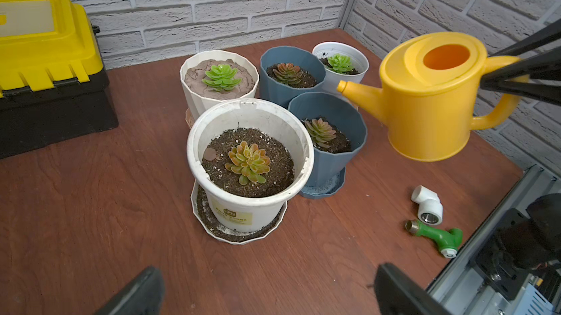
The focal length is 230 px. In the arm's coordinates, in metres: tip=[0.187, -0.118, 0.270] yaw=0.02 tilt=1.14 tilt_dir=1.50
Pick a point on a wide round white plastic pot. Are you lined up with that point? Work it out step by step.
Wide round white plastic pot: at (241, 215)
Where the gripper would land if lowered vertically: (235, 314)
Gap right in the image ≈ -0.005 m (measured parallel to the ground, though from here the point appears right of the landing spot)
Gap up in the image ≈ 0.097 m
Image right, in the arm's axes = (cos(yaw), sin(yaw)) = (cos(0.02), sin(0.02)) = (1.000, 0.020)
Image up, in the arm's axes = (-sin(yaw), cos(yaw)) = (-0.020, 1.000)
Move = gap right × image right + gap up × image up = -0.005 × (1.000, 0.020) + 0.097 × (-0.020, 1.000) = (-0.007, 0.097) m
Target = tip + move = (0.187, -0.118) + (-0.007, 0.097) = (0.180, -0.021) m
Length of the move = √((-0.007)² + 0.097²) = 0.097 m
Lined up (within 0.02 m)? 0.097 ≥ 0.02, so no
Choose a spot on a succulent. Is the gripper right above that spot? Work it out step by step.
Succulent: at (250, 160)
Where the gripper would land if lowered vertically: (235, 314)
Gap right in the image ≈ 0.000 m
Gap up in the image ≈ 0.158 m
Image right, in the arm's axes = (cos(yaw), sin(yaw)) = (cos(0.02), sin(0.02)) = (1.000, 0.020)
Image up, in the arm's axes = (-sin(yaw), cos(yaw)) = (-0.020, 1.000)
Move = gap right × image right + gap up × image up = 0.000 × (1.000, 0.020) + 0.158 × (-0.020, 1.000) = (-0.003, 0.158) m
Target = tip + move = (0.187, -0.118) + (-0.003, 0.158) = (0.184, 0.040) m
Length of the move = √((-0.003)² + 0.158²) = 0.158 m
Lined up (within 0.02 m)? 0.158 ≥ 0.02, so no
